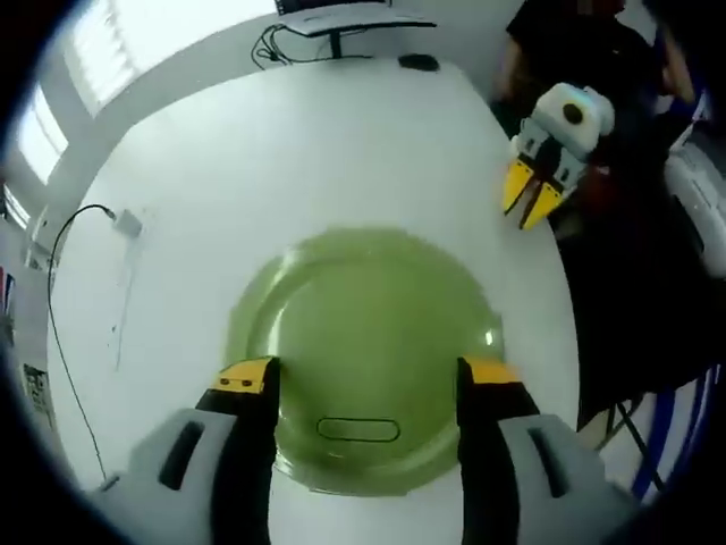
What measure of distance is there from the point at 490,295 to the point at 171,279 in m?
0.352

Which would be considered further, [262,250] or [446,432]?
[262,250]

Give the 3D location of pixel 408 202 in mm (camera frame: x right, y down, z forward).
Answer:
(40, -65, 252)

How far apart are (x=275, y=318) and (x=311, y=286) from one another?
0.028 meters

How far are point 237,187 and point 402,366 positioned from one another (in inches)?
11.12

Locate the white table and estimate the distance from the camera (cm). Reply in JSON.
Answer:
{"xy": [285, 148], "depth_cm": 29.2}

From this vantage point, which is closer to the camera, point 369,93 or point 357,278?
point 357,278

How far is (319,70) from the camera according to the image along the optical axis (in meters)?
0.424

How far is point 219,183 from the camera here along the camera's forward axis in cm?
26.9

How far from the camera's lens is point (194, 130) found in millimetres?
343

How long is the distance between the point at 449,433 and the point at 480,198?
24.6 cm

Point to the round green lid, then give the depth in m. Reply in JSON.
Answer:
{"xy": [362, 351], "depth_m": 0.120}

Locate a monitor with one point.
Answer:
(330, 8)

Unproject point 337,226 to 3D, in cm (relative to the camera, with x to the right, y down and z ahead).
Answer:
(-3.4, -3.7, 23.9)

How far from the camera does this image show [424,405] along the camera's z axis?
110 mm

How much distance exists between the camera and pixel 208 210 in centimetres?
25.0

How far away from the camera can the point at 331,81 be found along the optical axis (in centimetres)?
39.1

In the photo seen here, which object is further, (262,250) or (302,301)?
(262,250)

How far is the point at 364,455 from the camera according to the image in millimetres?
100

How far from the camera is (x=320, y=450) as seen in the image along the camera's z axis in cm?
10.2
